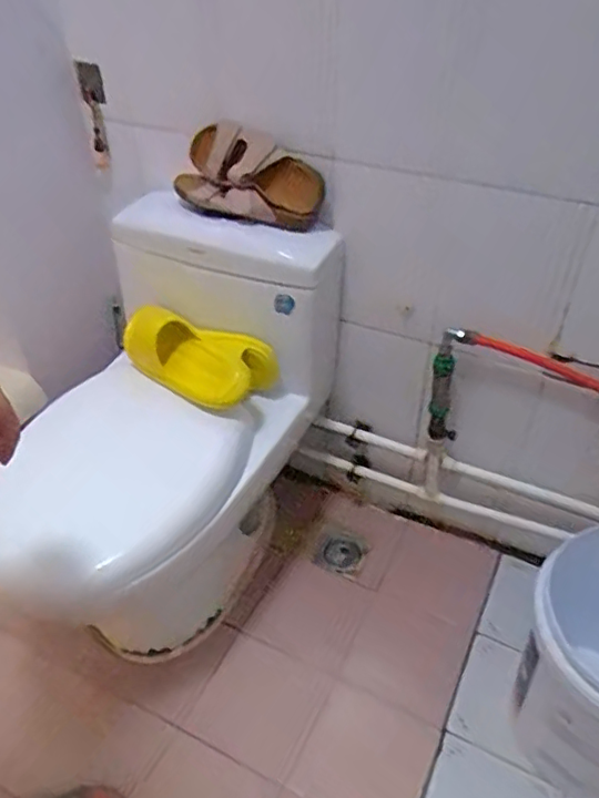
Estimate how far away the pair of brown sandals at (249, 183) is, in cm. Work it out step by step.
Endpoints: (188, 153), (323, 204)
Real size ≈ 22.5 cm
Size in the image = √((323 - 188)² + (204 - 153)²) = 144 px
Focal length ≈ 630 px
Depth = focal length · real size / size in the image = 630 · 22.5 / 144 = 98.4 cm
